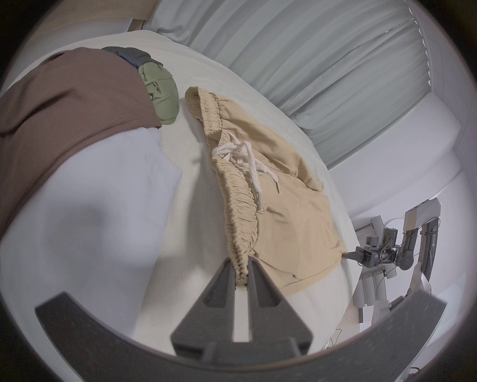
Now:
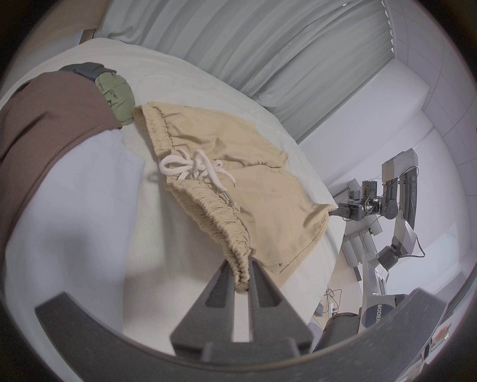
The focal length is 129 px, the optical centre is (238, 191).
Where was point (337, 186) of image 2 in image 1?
[361, 219]
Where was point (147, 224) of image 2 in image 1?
[174, 251]
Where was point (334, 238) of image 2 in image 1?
[352, 279]
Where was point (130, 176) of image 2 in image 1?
[162, 190]
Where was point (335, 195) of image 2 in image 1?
[357, 229]
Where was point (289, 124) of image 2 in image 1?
[322, 149]
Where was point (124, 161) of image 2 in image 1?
[159, 169]
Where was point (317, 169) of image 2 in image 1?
[343, 199]
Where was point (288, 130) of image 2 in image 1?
[320, 155]
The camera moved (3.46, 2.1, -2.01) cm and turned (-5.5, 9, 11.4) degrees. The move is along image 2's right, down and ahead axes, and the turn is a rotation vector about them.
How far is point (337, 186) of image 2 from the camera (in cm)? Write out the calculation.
Match in image 1: (361, 219)
Lens distortion: too large to triangulate
Depth: about 197.0 cm
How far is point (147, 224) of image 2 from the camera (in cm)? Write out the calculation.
Match in image 1: (174, 251)
Lens distortion: too large to triangulate
Depth: about 11.7 cm
